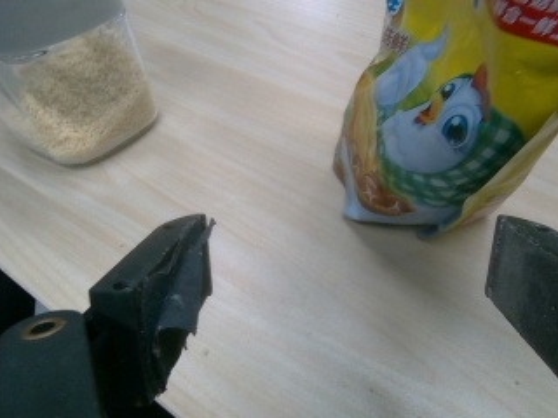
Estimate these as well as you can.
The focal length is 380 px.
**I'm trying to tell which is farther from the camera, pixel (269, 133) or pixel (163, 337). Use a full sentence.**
Comparing pixel (163, 337) and pixel (269, 133), the more distant object is pixel (269, 133).

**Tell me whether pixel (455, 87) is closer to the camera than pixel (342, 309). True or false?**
True

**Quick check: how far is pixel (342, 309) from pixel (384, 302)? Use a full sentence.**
The real-world distance between pixel (342, 309) and pixel (384, 302) is approximately 2.0 cm.

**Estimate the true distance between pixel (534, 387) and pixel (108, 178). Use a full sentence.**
Going straight from pixel (534, 387) to pixel (108, 178) covers 23.4 cm.

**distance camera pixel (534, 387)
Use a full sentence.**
From the lens, pixel (534, 387) is about 14.3 cm away.

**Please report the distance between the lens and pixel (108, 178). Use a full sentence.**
Relative to the camera, pixel (108, 178) sits at a depth of 22.5 cm.

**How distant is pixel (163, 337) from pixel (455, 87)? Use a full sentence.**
Measured in 3D, the distance from pixel (455, 87) to pixel (163, 337) is 11.1 cm.

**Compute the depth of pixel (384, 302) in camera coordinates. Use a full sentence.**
Seen from the camera, pixel (384, 302) lies at a depth of 16.9 cm.

